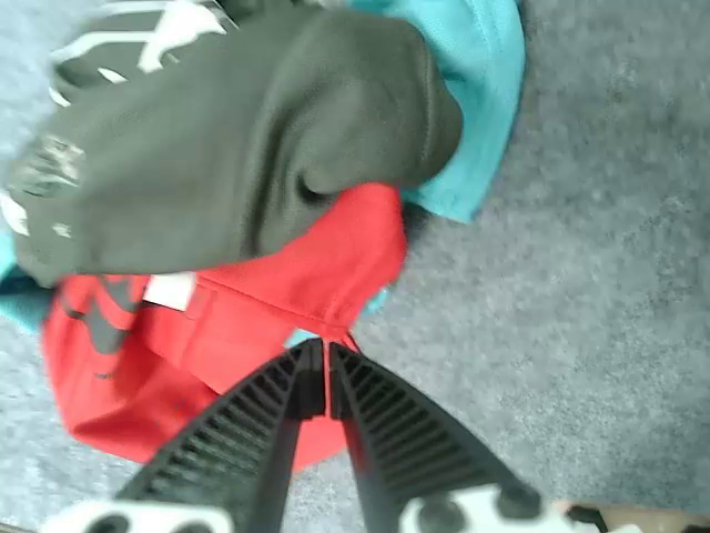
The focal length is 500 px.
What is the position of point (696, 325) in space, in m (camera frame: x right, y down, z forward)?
(0.161, 0.027, 0.235)

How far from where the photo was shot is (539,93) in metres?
0.237

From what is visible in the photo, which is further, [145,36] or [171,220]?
[145,36]

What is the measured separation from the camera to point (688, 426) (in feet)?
0.791

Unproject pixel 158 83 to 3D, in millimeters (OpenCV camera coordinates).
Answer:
(-69, -65, 179)

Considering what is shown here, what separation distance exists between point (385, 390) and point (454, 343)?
152 millimetres

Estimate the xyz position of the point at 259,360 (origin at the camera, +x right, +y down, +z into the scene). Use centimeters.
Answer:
(-4.5, 4.5, 24.2)

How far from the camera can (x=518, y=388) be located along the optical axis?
0.255 m

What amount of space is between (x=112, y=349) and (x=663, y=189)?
25.6cm

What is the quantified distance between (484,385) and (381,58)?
0.167m

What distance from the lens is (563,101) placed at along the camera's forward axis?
235 mm

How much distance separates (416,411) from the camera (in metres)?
0.104

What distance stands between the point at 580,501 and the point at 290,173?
21.8 cm

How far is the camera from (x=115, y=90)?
7.32 inches

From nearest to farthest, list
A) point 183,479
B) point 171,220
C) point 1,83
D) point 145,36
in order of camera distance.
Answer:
point 183,479 → point 171,220 → point 145,36 → point 1,83

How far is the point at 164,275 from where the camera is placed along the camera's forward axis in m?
0.192

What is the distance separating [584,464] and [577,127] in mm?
165

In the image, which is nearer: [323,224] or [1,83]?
[323,224]

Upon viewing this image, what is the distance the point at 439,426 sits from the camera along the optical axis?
0.098 meters

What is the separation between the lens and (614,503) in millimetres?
251

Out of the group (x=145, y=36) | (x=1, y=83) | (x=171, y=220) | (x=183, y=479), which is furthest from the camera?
(x=1, y=83)

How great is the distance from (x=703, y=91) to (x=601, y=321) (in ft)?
0.369

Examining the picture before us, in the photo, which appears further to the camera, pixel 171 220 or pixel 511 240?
pixel 511 240
